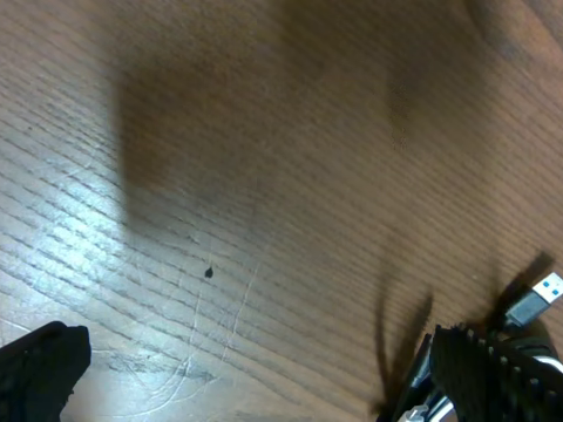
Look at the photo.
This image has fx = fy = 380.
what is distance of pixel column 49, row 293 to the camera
Roughly 14.5 cm.

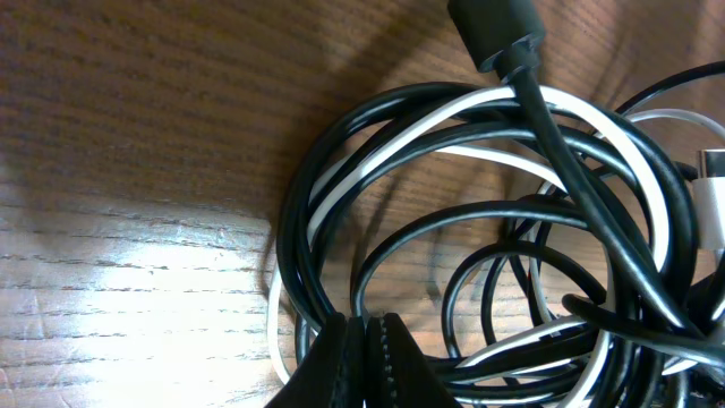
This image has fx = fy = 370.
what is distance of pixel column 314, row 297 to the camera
Roughly 10.4 cm.

